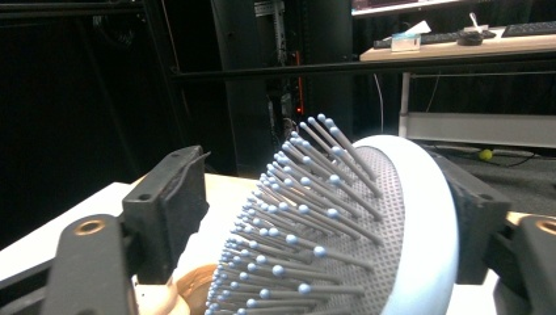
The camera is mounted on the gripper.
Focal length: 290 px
> What distance is the surface at (407,152) from the camera at?
approx. 8.2 centimetres
> The surface at (123,26) vs the surface at (407,243): how much deeper into the scene is the first?
approx. 112.1 centimetres
> Tell me the distance between the camera and the surface at (323,193).
approx. 8.0 centimetres
